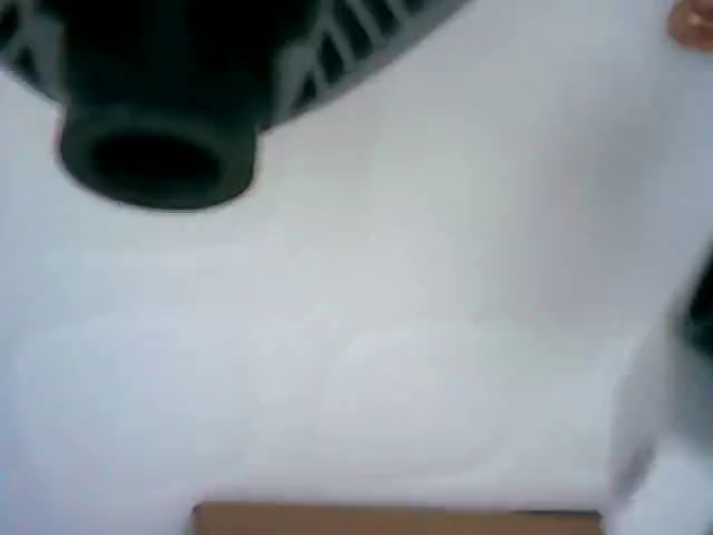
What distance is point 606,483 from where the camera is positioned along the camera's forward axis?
0.546 ft

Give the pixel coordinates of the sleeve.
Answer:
(157, 156)
